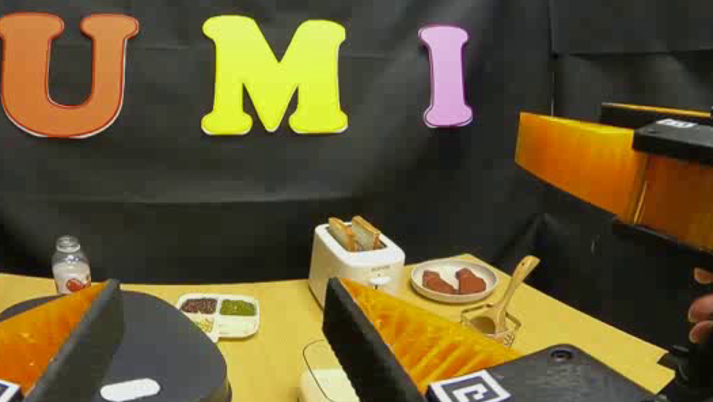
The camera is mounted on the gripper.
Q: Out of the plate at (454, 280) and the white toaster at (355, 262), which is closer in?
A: the white toaster
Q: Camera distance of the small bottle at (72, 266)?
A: 53.8 centimeters
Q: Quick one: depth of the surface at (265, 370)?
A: 58.8 centimeters
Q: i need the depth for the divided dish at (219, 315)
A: 69.9 centimeters
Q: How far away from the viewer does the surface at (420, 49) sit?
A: 96.3 centimeters
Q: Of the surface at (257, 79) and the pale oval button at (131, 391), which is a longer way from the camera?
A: the surface at (257, 79)
